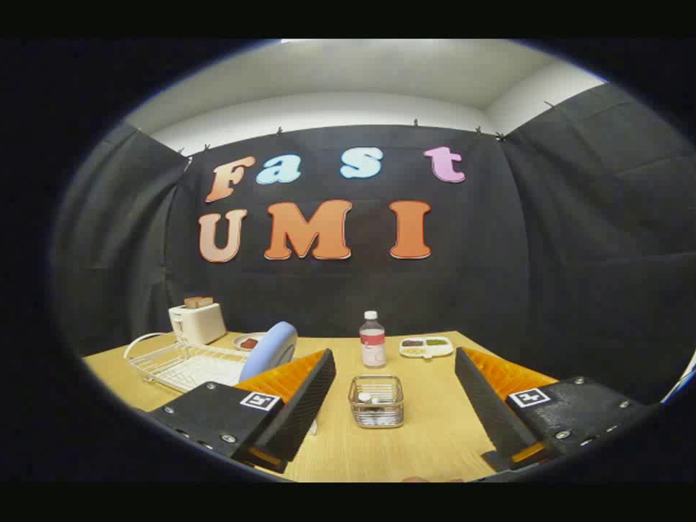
dist the spot at pixel (x=288, y=221) to the table seen at (x=424, y=442)? A rough figure will do. -> 35 inches.
dist the spot at pixel (x=225, y=178) to the spot at pixel (x=474, y=384)? A rough figure will do. -> 48 inches.
dist the spot at pixel (x=452, y=325) to the spot at pixel (x=233, y=305)? A rough figure will do. -> 35 inches.
dist the spot at pixel (x=351, y=288) to the spot at pixel (x=276, y=178)? A rough figure will do. -> 24 inches.
Quick one: the spot at pixel (x=288, y=221) or the table seen at (x=424, y=442), which is farther out from the camera? -> The spot at pixel (x=288, y=221).
Distance of the spot at pixel (x=474, y=384) from the lens? A rough figure will do. -> 4 inches.
